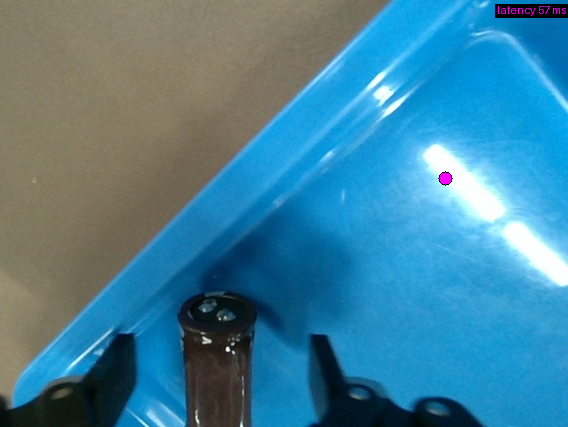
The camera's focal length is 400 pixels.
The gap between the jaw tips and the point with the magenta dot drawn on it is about 11.3 centimeters.
